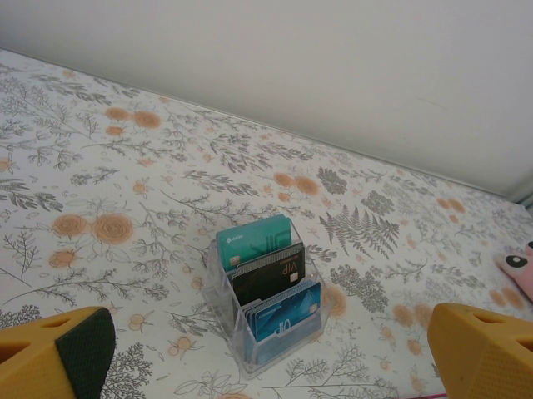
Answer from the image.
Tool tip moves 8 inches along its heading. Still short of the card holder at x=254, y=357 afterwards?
No
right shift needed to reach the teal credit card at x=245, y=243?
No
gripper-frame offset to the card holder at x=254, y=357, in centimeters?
The fingertips will meet the card holder at x=254, y=357 after a gripper-frame move of 1.1 centimeters to the left, 17.7 centimeters down and 13.1 centimeters forward.
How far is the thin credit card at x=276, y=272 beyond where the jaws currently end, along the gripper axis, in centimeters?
About 19.4 centimeters.
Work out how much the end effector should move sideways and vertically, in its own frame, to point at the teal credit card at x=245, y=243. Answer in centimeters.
Move the gripper 2.2 centimeters to the left and 10.5 centimeters down.
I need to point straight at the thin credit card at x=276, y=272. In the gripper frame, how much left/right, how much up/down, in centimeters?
To line the gripper up with the thin credit card at x=276, y=272 in its own frame, it should move 1.0 centimeters to the right and 13.3 centimeters down.
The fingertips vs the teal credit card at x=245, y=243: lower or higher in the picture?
The fingertips are lower in the picture.
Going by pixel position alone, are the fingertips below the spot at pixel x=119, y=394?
No.
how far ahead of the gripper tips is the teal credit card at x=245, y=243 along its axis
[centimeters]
Approximately 20.4 centimeters.
